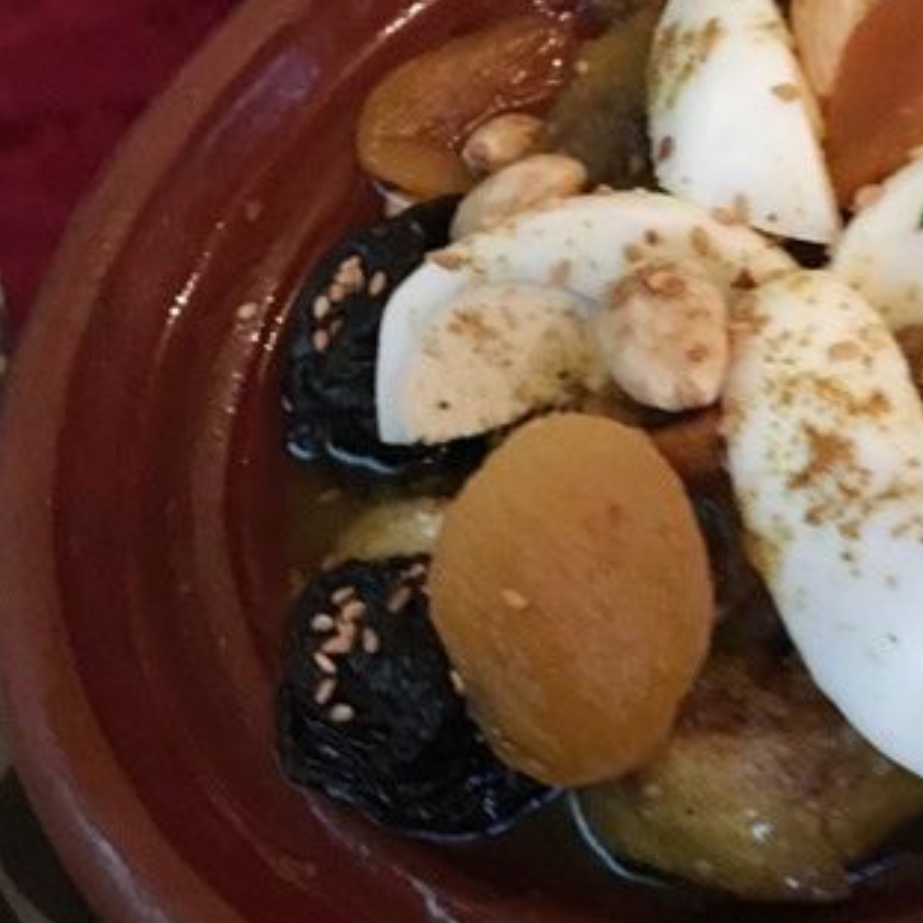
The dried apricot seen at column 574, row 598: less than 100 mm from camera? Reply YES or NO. NO
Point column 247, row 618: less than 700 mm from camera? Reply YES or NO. YES
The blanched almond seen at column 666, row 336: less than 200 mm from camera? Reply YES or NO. NO
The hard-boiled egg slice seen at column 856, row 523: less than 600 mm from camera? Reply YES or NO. YES
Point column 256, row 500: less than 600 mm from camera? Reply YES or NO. YES
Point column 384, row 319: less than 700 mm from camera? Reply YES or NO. YES
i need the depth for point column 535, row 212 The range from the camera to point column 535, row 212 is 319 mm.
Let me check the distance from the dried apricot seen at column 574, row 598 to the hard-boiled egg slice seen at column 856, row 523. Measured point to point, the dried apricot seen at column 574, row 598 and the hard-boiled egg slice seen at column 856, row 523 are 30 mm apart.
